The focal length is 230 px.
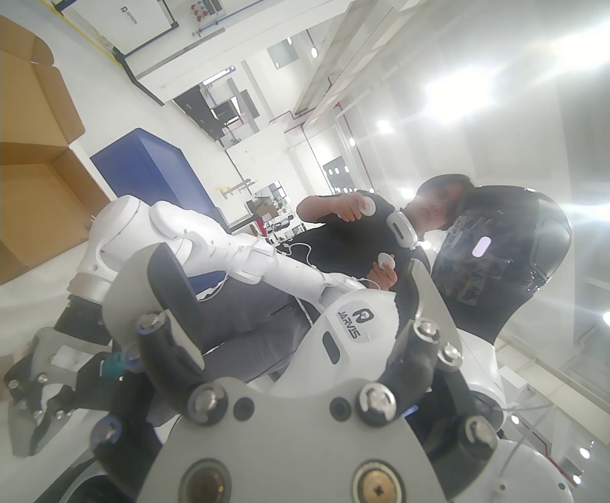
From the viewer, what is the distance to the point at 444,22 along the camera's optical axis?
124.13 inches

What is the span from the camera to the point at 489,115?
3.33 m

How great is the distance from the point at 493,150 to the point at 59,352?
16.756ft

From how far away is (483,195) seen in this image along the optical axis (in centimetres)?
38.7

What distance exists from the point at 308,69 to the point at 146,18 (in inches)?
159.83

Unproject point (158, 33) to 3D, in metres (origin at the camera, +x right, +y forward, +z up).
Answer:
(-2.077, 3.164, 3.300)

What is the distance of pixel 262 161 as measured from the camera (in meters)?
6.40

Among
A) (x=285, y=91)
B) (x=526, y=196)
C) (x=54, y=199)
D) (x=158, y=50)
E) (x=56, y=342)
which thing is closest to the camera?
(x=56, y=342)

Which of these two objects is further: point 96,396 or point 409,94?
point 409,94

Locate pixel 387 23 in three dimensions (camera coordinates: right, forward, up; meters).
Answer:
(1.596, 3.692, 3.975)

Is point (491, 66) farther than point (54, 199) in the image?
Yes

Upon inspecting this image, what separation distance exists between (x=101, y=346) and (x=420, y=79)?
218.57 inches

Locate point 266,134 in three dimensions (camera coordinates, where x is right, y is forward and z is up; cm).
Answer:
(-82.7, 627.4, 327.0)

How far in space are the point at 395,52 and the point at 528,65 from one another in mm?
2424

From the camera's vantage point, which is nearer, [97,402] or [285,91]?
[97,402]

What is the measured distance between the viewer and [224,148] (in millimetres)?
6190

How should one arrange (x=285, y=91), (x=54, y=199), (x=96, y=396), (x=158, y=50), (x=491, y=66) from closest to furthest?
(x=96, y=396)
(x=54, y=199)
(x=491, y=66)
(x=158, y=50)
(x=285, y=91)

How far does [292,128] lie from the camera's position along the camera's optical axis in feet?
21.08

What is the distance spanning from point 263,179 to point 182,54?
3.41m

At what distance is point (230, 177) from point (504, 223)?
21.184 ft

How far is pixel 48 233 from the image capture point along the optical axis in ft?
1.43

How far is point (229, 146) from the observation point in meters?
6.15

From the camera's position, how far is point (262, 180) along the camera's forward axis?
649.0 cm
